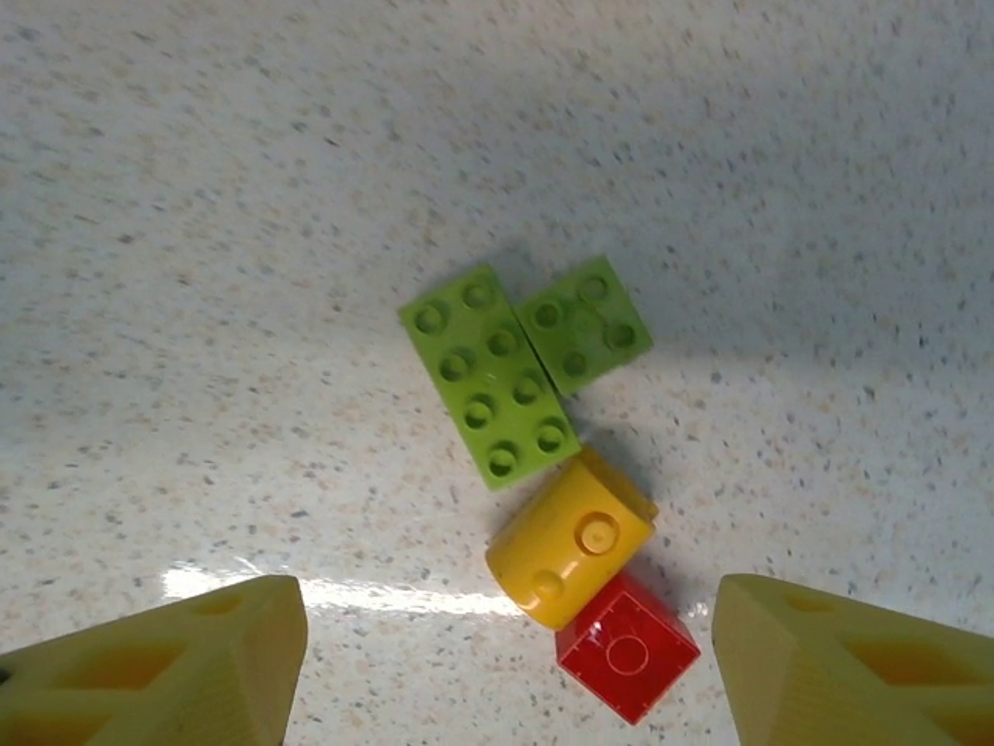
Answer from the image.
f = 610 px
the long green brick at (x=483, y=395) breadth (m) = 0.031
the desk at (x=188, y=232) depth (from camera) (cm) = 20.4
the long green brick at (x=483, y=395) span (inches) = 2.5
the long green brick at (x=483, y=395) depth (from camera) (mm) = 184
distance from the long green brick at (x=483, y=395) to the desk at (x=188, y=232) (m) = 0.116
